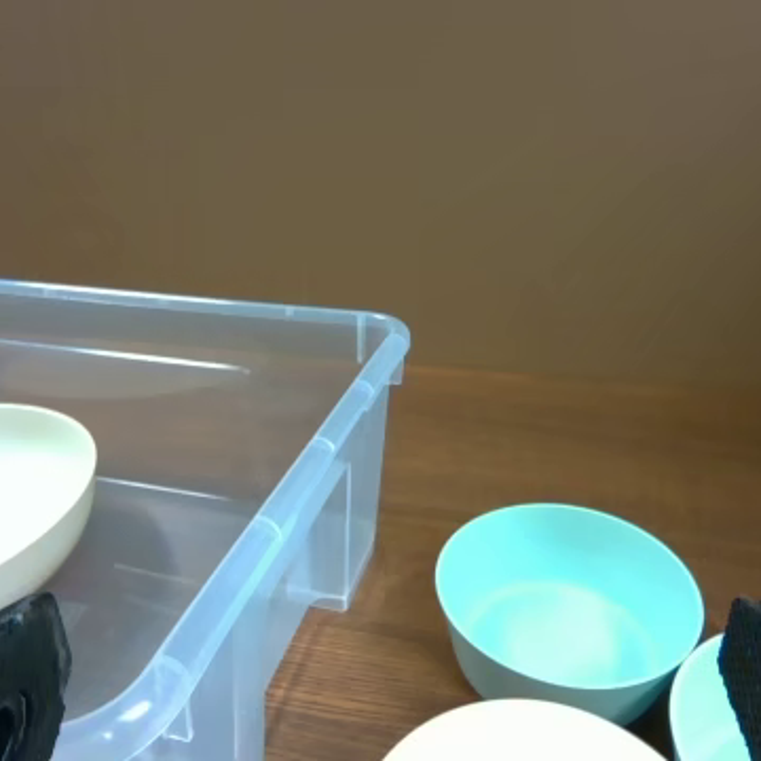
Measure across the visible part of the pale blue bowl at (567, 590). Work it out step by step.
Physical span ≈ 11.5 cm
Opposite edges: (435, 584), (699, 633)
Apparent span = √((699 − 435)² + (633 − 584)²) = 269 px
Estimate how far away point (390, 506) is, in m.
0.44
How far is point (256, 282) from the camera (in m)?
0.63
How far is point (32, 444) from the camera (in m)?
0.41
